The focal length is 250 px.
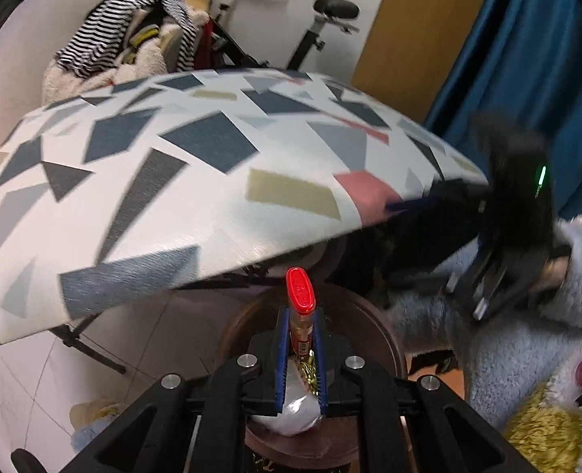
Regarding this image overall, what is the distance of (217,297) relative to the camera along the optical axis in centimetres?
66.1

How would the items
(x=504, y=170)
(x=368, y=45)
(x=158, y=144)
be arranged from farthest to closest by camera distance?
1. (x=368, y=45)
2. (x=158, y=144)
3. (x=504, y=170)

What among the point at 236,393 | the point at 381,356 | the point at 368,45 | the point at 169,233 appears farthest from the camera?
the point at 368,45

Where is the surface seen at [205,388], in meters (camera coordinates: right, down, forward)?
(-0.028, 0.049, 0.066)

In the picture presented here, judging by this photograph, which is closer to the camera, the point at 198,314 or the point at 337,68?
the point at 198,314

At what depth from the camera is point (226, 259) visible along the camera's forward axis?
0.18 metres

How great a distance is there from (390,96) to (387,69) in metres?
0.10

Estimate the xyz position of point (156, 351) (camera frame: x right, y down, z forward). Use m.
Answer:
(-0.349, 0.287, 0.519)

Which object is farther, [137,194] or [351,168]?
[351,168]

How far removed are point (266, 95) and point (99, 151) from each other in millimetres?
312

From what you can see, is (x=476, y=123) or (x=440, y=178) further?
(x=440, y=178)

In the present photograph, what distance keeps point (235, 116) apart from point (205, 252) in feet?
0.79

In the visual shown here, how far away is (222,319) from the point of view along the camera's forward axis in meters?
0.62

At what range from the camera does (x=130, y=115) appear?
29.3 cm

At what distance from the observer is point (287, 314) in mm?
107

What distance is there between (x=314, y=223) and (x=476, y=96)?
2.245 feet

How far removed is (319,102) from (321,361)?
0.48 m

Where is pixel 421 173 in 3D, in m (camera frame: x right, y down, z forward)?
(0.198, -0.098, 0.333)

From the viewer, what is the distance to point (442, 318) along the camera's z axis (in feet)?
1.14

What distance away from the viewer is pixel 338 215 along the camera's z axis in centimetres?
23.0

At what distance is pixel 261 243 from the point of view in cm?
19.1

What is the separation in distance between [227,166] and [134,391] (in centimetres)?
58.2

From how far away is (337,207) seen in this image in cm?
23.4
